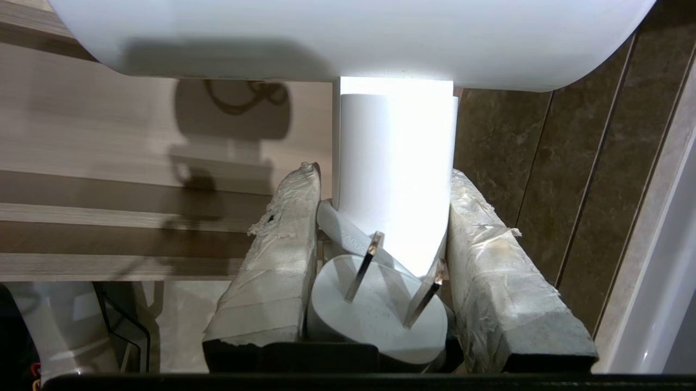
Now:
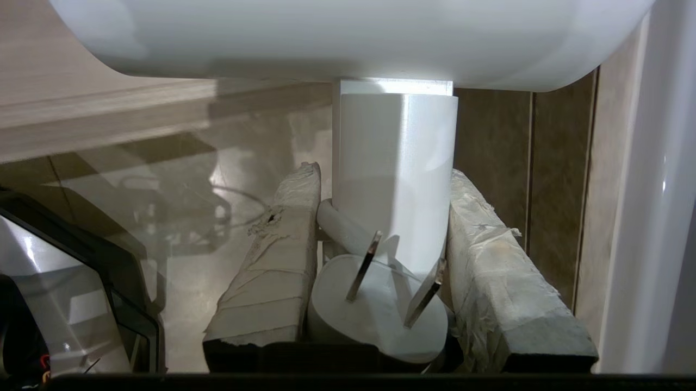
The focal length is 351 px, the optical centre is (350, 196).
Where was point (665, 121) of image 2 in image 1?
[620, 276]
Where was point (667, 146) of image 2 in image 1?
[620, 293]
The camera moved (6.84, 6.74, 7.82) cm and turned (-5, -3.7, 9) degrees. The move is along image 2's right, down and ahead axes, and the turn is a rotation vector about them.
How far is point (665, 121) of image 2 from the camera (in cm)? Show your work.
Match in image 1: (620, 276)
Lens distortion: small
Corrected for the turn = (620, 276) rotated by (5, 3.7, -9) degrees = (662, 201)
Disparity in y = 201 - 121 = 80 px
Pixels from centre = 201 - 196 = 5 px
Depth = (focal length × move down - pixels from centre × move ahead) / disparity = (351 × 6.74 - 5 × 7.82) / 80 = (2365.74 - 39.1) / 80 = 2326.64 / 80 = 29.1 cm
